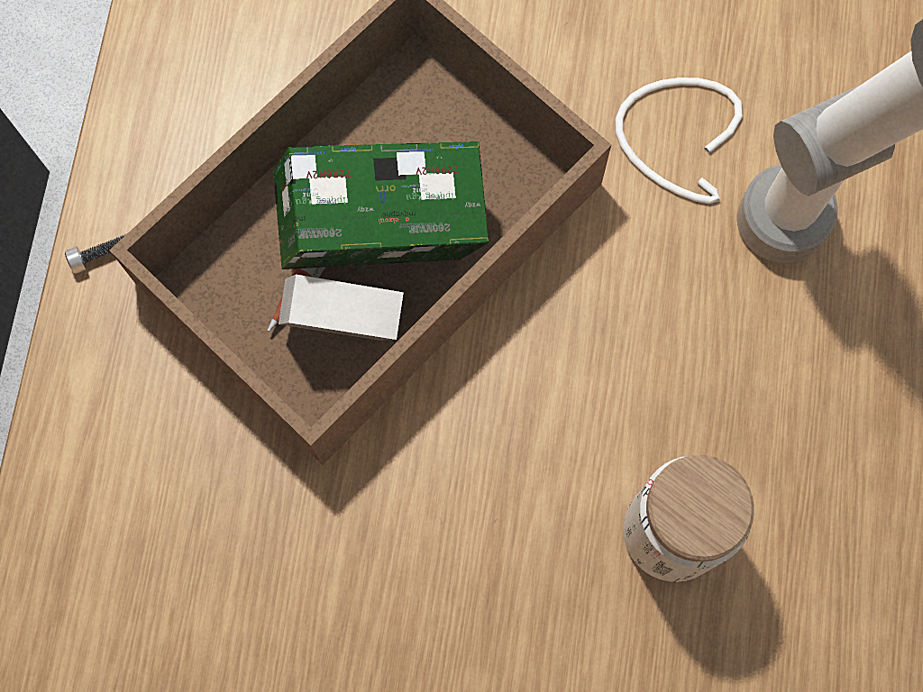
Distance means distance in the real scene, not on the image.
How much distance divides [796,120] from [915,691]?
402 millimetres

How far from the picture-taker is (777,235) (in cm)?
98.1

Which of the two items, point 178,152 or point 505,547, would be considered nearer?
point 505,547

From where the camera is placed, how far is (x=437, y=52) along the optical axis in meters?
1.052

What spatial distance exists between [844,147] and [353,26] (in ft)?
1.207

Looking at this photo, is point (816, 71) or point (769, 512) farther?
point (816, 71)

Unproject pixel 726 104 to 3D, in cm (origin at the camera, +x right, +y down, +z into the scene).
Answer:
(20.5, -18.8, 104.6)

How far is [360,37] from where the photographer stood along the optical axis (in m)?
0.987

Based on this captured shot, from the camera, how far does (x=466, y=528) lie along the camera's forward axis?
962 millimetres

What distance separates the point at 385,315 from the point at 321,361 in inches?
3.04

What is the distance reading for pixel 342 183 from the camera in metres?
0.916

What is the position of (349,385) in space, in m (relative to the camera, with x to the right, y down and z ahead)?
(-0.082, 0.029, 0.986)

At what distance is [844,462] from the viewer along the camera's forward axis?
0.972 metres

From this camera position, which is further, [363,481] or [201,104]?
[201,104]

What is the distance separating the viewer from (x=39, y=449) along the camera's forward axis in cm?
97.8

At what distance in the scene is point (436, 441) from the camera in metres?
0.978

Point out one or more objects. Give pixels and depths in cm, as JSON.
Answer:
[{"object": "bolt", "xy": [88, 255], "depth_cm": 100.2}]

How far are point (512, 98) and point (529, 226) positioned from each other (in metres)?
0.122
